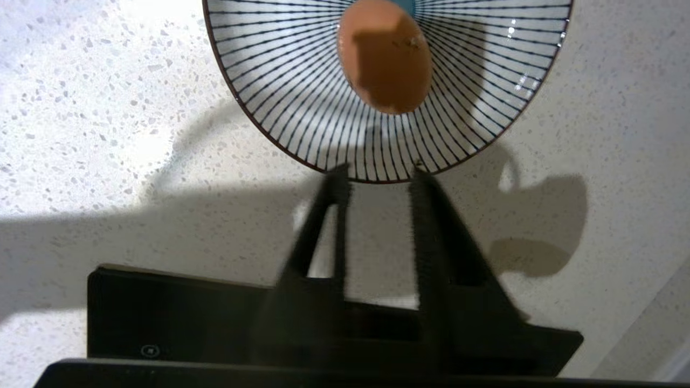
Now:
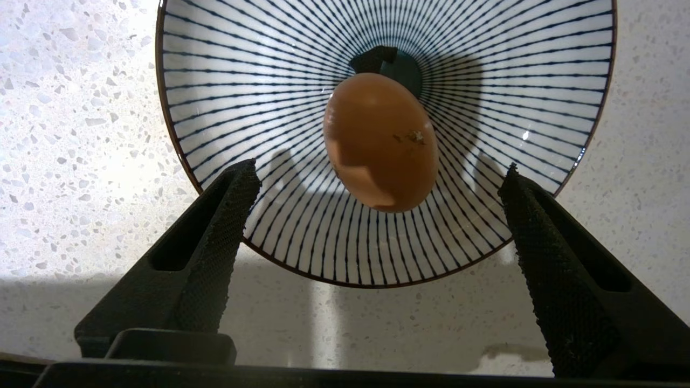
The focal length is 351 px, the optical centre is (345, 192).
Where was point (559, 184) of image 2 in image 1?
[539, 81]
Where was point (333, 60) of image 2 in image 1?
out of view
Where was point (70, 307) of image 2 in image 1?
[152, 224]
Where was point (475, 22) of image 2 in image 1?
out of view
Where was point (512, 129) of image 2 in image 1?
[497, 39]
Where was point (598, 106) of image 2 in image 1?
[568, 6]
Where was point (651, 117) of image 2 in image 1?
[630, 16]
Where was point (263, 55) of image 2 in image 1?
out of view
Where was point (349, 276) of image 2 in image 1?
[368, 174]
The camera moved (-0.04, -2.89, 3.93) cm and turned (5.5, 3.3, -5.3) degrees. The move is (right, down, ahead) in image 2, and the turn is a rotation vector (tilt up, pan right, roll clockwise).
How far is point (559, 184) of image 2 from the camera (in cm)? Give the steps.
Match in image 1: (539, 81)
Lens distortion: small
Without the rotation = (539, 81) rotated by (-5.5, -3.3, 5.3) degrees = (517, 136)
Shift in y = 136 - 184 = -48 px
Pixels from centre = 136 - 192 = -56 px
Depth = (focal length * move down - pixels from centre * move ahead) / shift = (351 * (-2.89) - (-56) * 3.93) / (-48) = (-1014.39 - (-220.08)) / (-48) = -794.31 / (-48) = 16.5 cm
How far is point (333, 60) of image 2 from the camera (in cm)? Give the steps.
Match in image 1: out of view, so can't triangulate
Depth: about 15.3 cm
